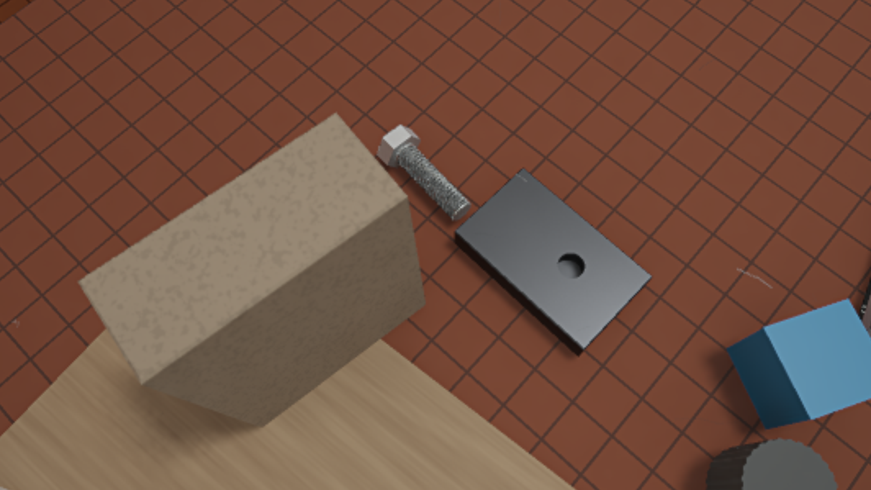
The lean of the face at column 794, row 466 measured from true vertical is 90°.
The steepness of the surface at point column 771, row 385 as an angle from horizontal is 90°.
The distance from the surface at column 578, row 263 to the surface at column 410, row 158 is 0.078 m.
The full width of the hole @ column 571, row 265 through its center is 0.010 m.
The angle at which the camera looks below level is 68°.
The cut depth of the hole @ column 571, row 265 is 0.008 m.
